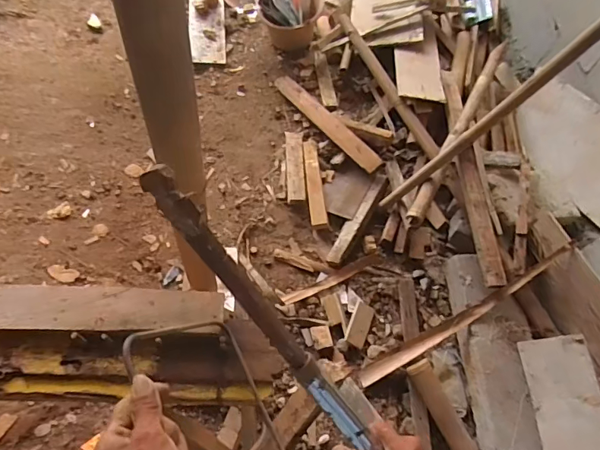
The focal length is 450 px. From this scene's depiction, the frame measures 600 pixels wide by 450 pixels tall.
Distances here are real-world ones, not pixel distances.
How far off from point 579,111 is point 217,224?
50.50 inches

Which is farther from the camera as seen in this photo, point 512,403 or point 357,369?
point 357,369

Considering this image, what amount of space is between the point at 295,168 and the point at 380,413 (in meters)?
0.878

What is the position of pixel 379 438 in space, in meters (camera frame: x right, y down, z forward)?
(0.083, 0.223, 0.475)

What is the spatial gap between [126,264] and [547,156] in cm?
150.8

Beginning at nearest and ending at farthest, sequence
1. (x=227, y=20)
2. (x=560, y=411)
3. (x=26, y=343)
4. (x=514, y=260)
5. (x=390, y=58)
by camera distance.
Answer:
(x=26, y=343), (x=560, y=411), (x=514, y=260), (x=390, y=58), (x=227, y=20)

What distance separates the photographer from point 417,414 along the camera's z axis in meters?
1.324

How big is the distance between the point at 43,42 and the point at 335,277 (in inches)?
61.85

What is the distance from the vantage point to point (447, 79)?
1.716 metres

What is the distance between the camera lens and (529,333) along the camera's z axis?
1.390 meters

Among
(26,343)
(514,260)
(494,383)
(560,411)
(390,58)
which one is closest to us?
(26,343)

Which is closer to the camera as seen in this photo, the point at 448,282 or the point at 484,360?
the point at 484,360

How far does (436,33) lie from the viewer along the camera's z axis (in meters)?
1.901

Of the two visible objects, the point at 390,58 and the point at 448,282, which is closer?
the point at 448,282

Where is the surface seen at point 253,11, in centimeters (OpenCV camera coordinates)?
(-21.6, -98.6, 209.7)

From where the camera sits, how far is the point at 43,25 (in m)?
1.959

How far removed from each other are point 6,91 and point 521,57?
6.817 feet

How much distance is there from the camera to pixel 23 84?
1800mm

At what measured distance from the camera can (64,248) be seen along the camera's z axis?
1.517 meters

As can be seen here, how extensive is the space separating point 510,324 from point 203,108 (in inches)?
53.75

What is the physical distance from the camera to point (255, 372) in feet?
2.043

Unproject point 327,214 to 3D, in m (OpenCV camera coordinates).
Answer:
(0.100, -0.037, 1.641)

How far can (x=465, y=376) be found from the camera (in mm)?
1413
